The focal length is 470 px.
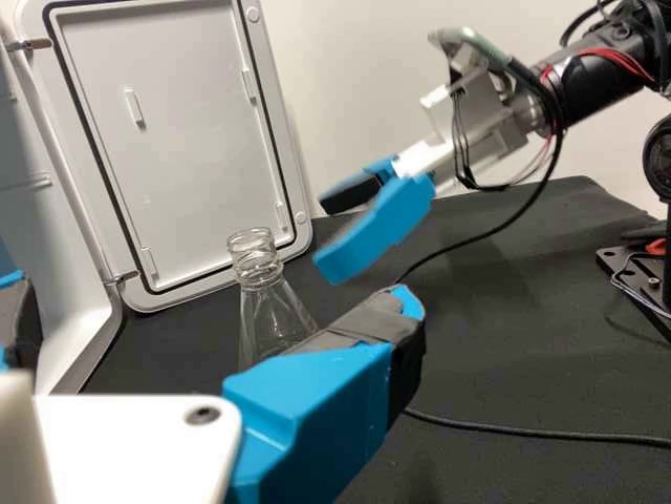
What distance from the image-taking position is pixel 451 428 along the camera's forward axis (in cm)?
31.1

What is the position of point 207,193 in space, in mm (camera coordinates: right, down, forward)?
(-157, -75, 588)

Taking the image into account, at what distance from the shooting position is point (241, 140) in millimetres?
597

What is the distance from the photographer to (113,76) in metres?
0.512

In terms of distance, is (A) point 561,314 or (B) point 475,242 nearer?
(A) point 561,314

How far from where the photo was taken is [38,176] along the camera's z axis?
494 millimetres

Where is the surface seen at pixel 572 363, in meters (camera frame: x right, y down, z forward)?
(0.175, 0.080, 0.346)

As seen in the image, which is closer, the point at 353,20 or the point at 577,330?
the point at 577,330

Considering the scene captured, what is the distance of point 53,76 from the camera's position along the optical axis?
19.02 inches

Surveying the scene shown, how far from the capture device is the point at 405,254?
59.4 cm

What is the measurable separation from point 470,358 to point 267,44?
441 mm

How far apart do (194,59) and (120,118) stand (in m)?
0.109

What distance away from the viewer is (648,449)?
0.268 m

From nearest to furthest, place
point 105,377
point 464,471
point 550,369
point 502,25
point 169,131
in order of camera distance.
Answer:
point 464,471 < point 550,369 < point 105,377 < point 169,131 < point 502,25

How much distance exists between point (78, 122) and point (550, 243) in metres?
0.533

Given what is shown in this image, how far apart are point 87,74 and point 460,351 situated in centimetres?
46.5

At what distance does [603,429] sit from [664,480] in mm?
41

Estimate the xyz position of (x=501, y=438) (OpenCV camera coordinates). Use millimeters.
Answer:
(106, 115, 296)

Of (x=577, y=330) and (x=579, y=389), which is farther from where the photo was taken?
(x=577, y=330)

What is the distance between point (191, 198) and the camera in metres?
0.580

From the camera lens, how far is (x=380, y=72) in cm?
70.1

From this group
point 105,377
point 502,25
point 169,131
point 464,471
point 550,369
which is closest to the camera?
point 464,471

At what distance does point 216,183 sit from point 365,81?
283 millimetres
